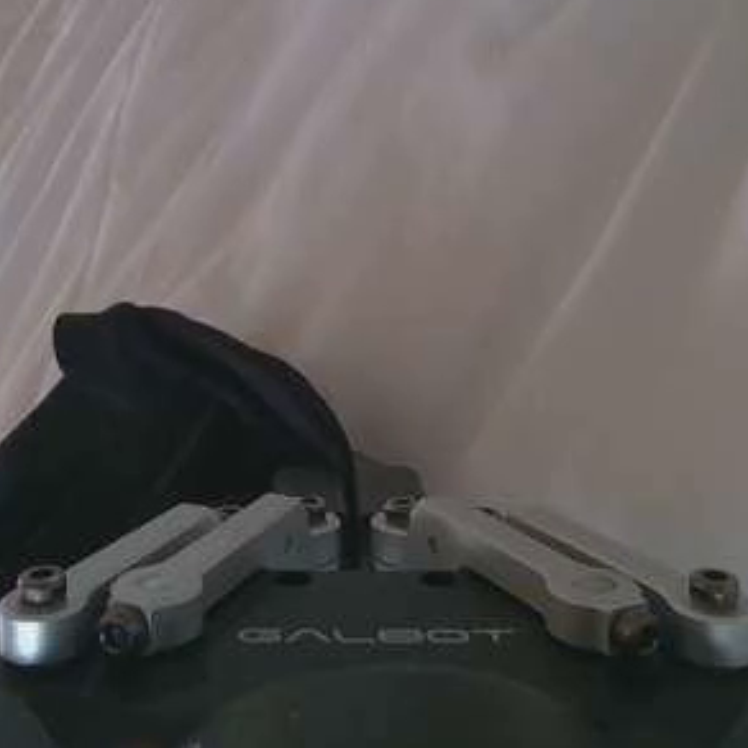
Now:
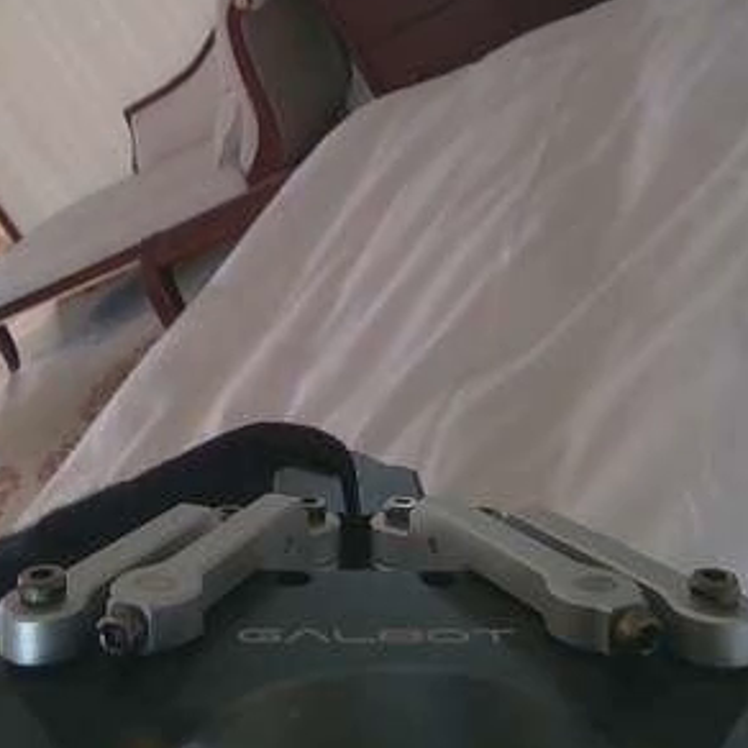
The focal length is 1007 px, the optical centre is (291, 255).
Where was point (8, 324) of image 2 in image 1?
out of view
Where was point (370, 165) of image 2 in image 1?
out of view
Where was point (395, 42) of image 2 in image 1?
out of view
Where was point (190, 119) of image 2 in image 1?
out of view
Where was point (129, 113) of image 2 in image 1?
out of view
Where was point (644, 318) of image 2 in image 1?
out of view
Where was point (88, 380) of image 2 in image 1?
out of view
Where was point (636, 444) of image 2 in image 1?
out of view
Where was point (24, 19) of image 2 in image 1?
out of view
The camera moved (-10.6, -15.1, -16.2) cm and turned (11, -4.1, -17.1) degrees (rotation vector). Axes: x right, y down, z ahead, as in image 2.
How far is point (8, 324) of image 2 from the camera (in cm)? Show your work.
Match in image 1: out of view, so can't triangulate
Estimated depth ≈ 430.0 cm
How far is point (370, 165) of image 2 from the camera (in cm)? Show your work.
Match in image 1: out of view, so can't triangulate
Estimated depth ≈ 134.2 cm
